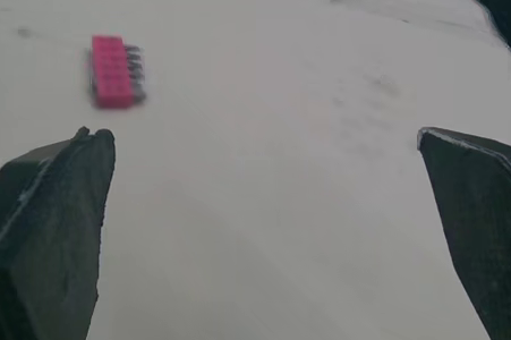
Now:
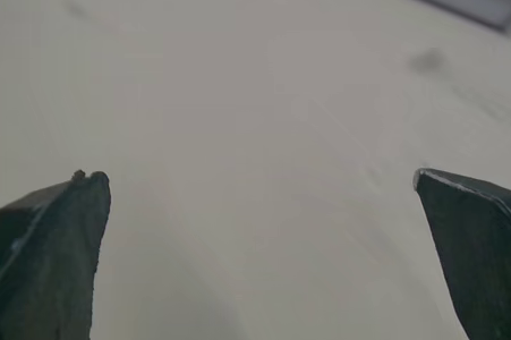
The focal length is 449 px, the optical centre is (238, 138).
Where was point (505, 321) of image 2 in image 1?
on the gripper
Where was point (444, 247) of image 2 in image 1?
on the gripper
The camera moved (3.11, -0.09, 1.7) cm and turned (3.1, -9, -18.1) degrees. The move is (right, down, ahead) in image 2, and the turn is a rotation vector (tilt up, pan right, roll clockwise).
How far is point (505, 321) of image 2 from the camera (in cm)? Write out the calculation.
In image 1: it moves with the camera, so can't triangulate
Depth by eye ~ 6.9 cm
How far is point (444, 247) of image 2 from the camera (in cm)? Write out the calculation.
In image 1: it moves with the camera, so can't triangulate
Depth by eye ~ 8.9 cm
